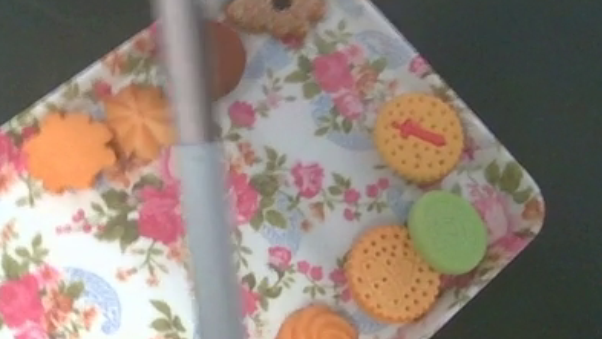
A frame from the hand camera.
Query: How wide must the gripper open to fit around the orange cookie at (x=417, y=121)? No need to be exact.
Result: about 5 cm
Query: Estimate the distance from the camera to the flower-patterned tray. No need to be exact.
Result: about 32 cm
